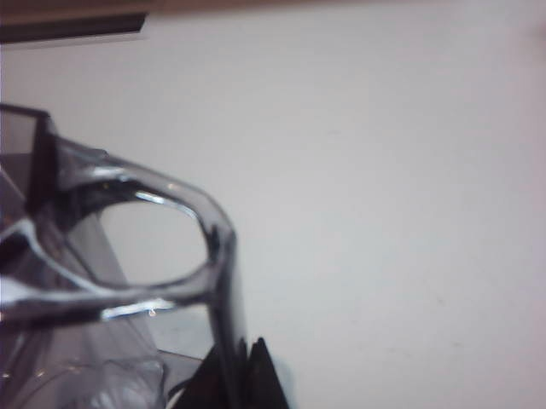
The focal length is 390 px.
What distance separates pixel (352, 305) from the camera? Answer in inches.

Depth: 8.4 in.

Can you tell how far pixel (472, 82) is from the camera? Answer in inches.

Maybe 13.5 in.

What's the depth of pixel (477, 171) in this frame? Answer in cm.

Roughly 27.2 cm from the viewpoint.

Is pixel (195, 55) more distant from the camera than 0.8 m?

No.

